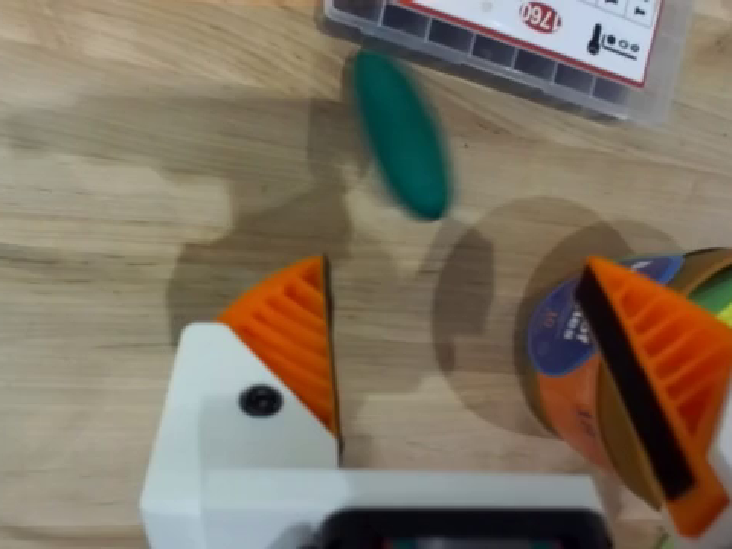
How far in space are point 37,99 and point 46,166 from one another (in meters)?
0.03

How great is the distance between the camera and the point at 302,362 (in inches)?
4.94

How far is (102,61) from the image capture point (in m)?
0.26

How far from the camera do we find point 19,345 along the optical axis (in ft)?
0.82

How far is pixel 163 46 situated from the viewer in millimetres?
264

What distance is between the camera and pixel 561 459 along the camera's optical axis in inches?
14.23

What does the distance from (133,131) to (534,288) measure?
243mm

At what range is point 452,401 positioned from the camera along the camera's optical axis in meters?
0.33

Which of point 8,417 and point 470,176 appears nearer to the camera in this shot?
point 8,417

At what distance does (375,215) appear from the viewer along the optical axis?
308 mm

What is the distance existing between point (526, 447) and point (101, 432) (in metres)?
0.25

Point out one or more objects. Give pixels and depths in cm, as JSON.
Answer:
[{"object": "vegetable", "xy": [401, 134], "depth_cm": 26.1}]

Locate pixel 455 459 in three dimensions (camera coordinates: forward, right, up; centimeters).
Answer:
(33.6, 5.2, -11.0)

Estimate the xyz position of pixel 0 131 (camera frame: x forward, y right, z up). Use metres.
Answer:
(0.242, -0.168, 0.066)

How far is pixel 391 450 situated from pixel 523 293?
122 mm

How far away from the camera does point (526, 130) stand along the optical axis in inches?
13.21

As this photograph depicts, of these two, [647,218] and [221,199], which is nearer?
[221,199]

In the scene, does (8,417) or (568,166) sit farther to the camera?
(568,166)
